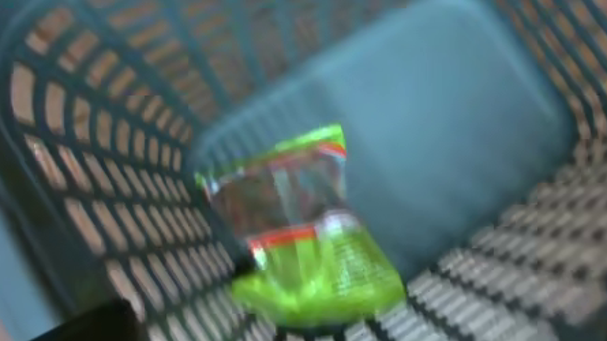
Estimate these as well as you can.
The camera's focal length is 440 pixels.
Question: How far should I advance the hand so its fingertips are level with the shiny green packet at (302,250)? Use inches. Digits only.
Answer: 8.5

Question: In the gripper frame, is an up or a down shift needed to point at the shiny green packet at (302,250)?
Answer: down

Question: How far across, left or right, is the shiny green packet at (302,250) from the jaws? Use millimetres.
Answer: left by 50

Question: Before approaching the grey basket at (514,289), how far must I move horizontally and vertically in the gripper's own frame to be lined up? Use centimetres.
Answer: right by 9.2; down by 11.4

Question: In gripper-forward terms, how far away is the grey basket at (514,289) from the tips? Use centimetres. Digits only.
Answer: 14.0

